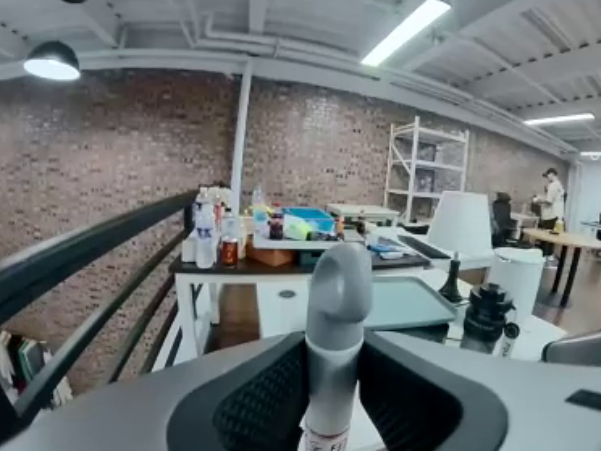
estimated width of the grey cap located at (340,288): 0.023 m
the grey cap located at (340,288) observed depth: 0.083 m
